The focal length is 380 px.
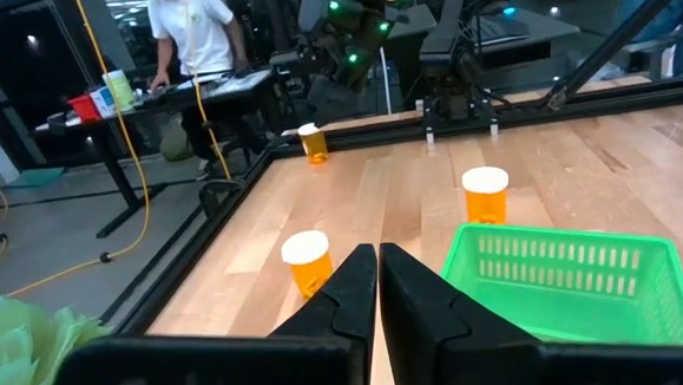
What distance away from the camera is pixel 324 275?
14.37 inches

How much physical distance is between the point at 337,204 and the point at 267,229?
10.6 centimetres

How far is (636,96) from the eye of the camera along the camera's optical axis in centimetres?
62.1

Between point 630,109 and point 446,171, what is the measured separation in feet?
1.06

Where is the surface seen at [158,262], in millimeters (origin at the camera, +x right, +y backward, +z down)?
(-1013, -2077, 389)

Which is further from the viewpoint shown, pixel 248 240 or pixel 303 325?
pixel 248 240

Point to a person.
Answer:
(192, 31)

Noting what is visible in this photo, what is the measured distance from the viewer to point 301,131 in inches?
27.11

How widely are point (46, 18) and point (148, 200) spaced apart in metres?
2.10

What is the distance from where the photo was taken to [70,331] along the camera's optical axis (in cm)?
18.6

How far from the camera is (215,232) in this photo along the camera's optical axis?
1.782ft

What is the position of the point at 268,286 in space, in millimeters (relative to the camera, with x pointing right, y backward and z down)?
(-81, -421, 104)

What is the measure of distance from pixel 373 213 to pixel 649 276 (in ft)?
0.96

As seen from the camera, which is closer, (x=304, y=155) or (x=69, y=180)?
(x=304, y=155)

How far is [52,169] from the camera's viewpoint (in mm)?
3861

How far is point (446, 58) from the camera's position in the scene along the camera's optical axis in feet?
1.98

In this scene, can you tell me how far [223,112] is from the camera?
205.0 cm

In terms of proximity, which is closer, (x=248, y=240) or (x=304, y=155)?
(x=248, y=240)
